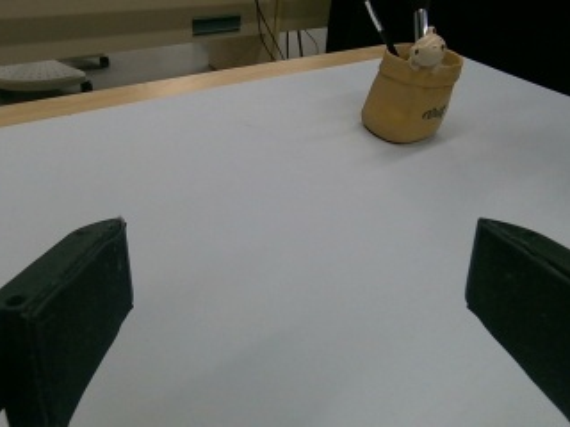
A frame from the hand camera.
Compute the depth of pixel x=102, y=401 in camera coordinates. No need to be exact. Reply in plain English.
Answer: I'd estimate 17 centimetres.
What's the distance to pixel x=248, y=25 from the camera position? No need to be exact. Reply in plain English.
Answer: Approximately 158 centimetres.
More than 300 centimetres between the camera and pixel x=97, y=18? Write 1 for yes and 0 for no.
Answer: 0
How far does pixel x=159, y=31 lie from the point of view of this shot? No need to be exact. Reply in plain English.
Answer: Looks like 140 centimetres.
